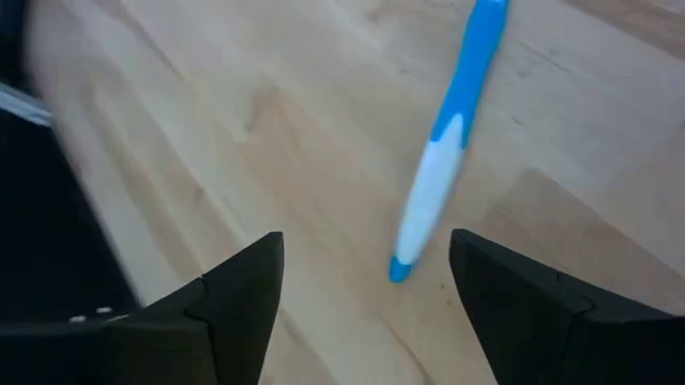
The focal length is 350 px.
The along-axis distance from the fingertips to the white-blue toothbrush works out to 26mm.
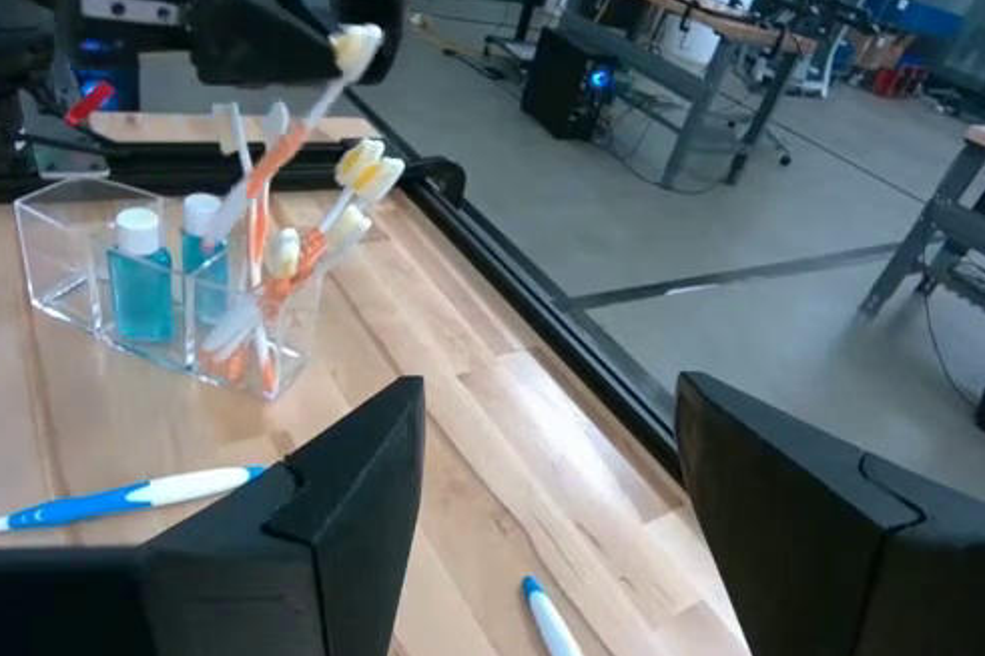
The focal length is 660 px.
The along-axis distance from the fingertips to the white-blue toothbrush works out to 186mm.
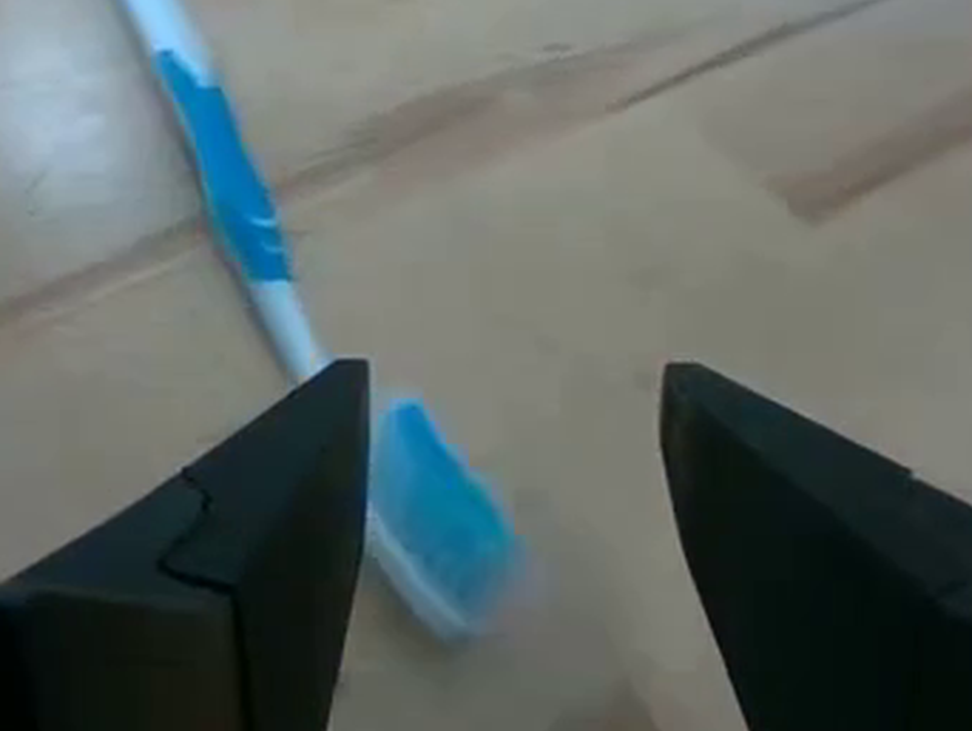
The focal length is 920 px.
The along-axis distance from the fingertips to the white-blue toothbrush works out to 8mm.
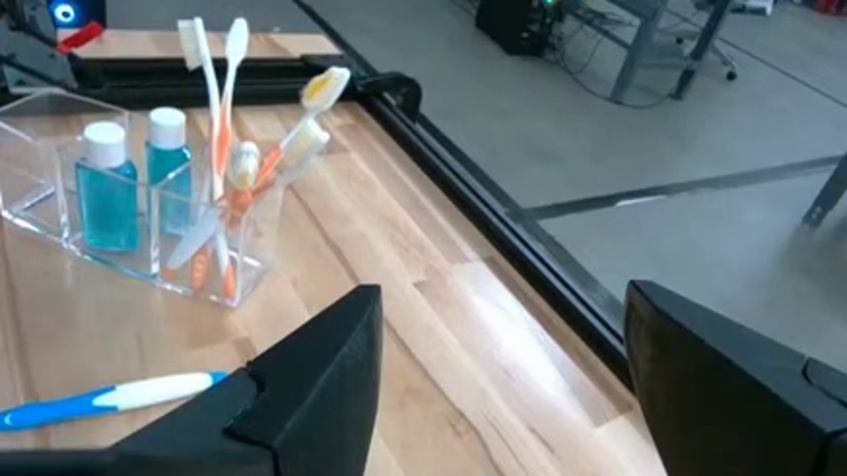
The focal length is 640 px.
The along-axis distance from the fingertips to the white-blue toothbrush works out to 185mm.
